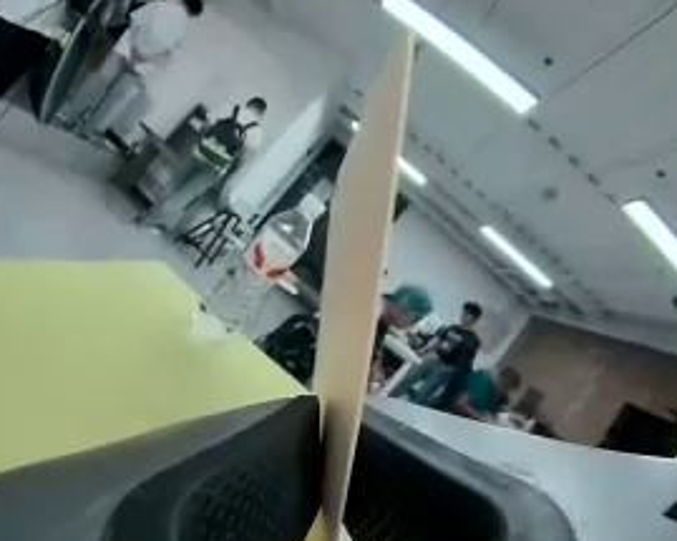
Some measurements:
Q1. Report the depth value at point column 31, row 162.
(A) 2.34 m
(B) 4.38 m
A1. (A)

Q2. how about point column 227, row 210, is it farther than 2.1 m from the camera
(A) No
(B) Yes
A2. (B)

Q3. Point column 539, row 172 closer than 7 m to the lens?
(A) Yes
(B) No
A3. (A)

Q4. How much is the distance from point column 182, row 101 to point column 539, row 172?
(A) 2.35 m
(B) 3.87 m
(C) 6.36 m
A4. (B)

Q5. Check which of point column 182, row 101 and point column 456, row 250 is farther from the camera.
(A) point column 456, row 250
(B) point column 182, row 101
A5. (A)

Q6. For my depth test, please say which of point column 653, row 86 and point column 182, row 147 is the farther object.
(A) point column 182, row 147
(B) point column 653, row 86
A6. (A)

